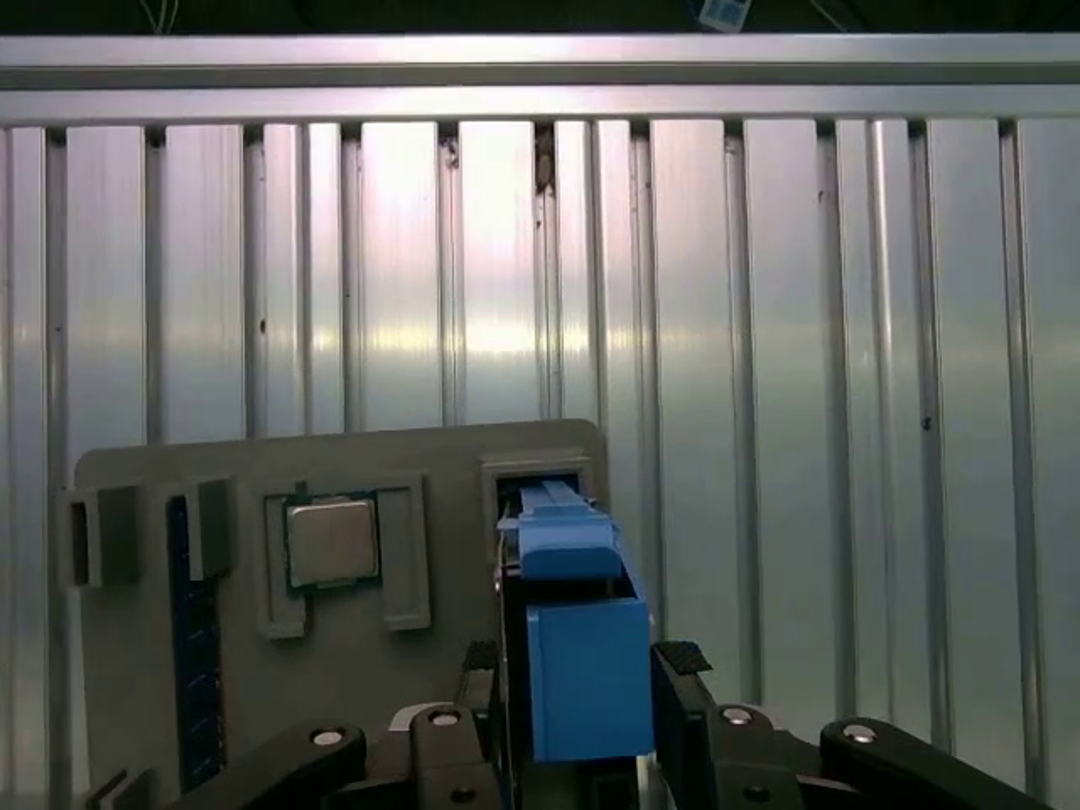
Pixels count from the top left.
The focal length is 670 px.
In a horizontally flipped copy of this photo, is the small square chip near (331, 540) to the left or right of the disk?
Right.
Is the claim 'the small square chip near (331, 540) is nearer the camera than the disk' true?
No.
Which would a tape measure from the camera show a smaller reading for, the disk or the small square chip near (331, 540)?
The disk.
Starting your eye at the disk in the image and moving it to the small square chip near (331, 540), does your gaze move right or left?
Left.
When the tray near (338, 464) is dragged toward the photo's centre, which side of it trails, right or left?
Left.
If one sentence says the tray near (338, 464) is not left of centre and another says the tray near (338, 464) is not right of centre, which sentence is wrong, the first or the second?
The first.
